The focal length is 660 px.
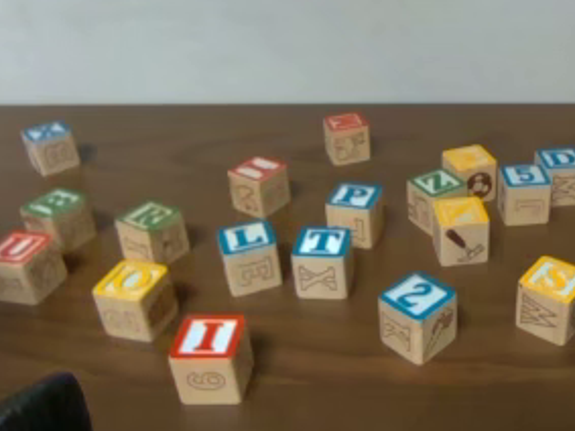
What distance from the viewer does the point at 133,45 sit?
0.645 metres

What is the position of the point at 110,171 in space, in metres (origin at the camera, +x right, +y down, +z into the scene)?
(-0.136, -0.036, 0.559)

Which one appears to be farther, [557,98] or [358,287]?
[557,98]

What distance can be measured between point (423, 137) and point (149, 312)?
0.285 meters

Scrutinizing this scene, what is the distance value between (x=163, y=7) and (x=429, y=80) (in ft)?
0.816

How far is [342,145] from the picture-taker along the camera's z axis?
0.518 m

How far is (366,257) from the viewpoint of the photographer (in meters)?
0.418

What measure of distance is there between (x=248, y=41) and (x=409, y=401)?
40.2 cm

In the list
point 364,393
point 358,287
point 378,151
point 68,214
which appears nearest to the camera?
point 364,393

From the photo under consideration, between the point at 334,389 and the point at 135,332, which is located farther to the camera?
the point at 135,332

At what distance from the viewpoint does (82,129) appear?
0.638m

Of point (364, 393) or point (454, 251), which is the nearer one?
point (364, 393)

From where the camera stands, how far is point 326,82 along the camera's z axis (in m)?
0.622

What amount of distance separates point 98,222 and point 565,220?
323 millimetres

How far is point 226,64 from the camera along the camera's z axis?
63.3 cm

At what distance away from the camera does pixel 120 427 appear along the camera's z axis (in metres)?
0.332

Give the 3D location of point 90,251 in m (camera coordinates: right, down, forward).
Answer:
(-0.125, 0.022, 0.463)

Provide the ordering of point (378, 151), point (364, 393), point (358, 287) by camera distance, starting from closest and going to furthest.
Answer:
point (364, 393), point (358, 287), point (378, 151)

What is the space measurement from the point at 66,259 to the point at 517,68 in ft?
1.314

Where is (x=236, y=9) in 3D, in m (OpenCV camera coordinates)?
(-0.043, -0.185, 0.603)

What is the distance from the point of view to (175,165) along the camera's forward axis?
1.817ft

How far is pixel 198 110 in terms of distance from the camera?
2.130ft

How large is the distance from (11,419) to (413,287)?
27.0 cm
